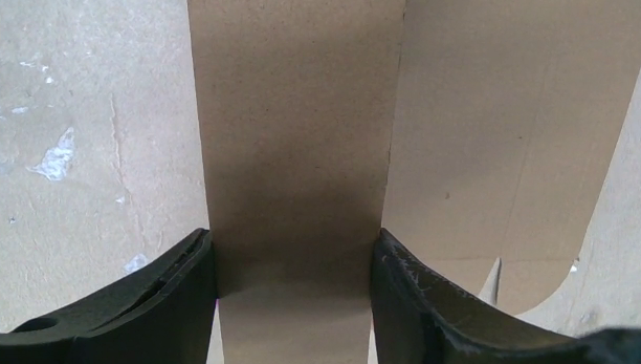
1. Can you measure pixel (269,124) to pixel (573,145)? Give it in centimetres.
19.4 cm.
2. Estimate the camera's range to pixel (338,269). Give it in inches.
5.3 in.
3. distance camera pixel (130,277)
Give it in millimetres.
98 mm.
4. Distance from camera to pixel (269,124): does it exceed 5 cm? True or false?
True.
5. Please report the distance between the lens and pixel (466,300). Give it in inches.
3.4 in.
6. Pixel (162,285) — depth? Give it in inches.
3.7 in.
